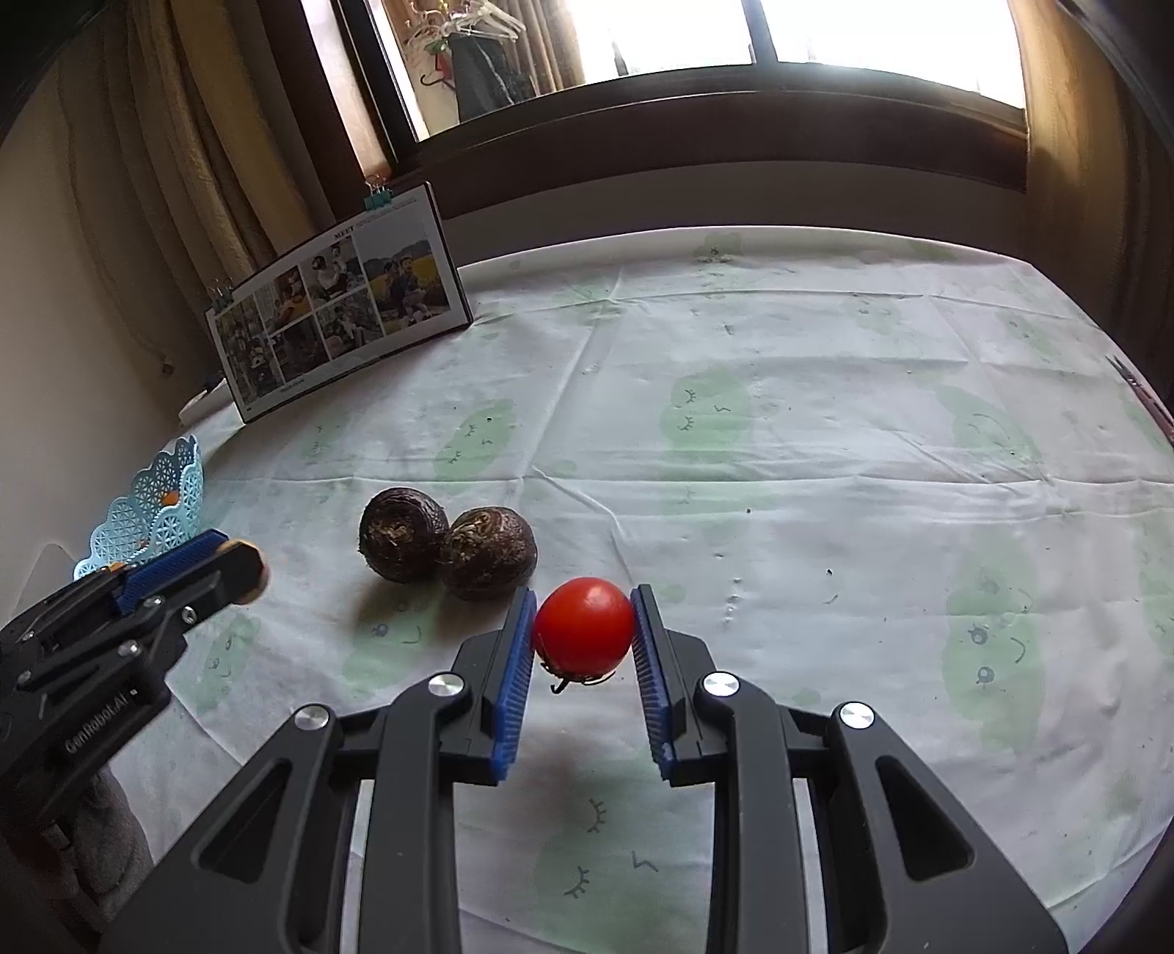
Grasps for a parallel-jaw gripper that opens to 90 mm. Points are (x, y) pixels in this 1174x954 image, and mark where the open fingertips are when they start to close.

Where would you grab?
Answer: [[428, 605], [556, 517]]

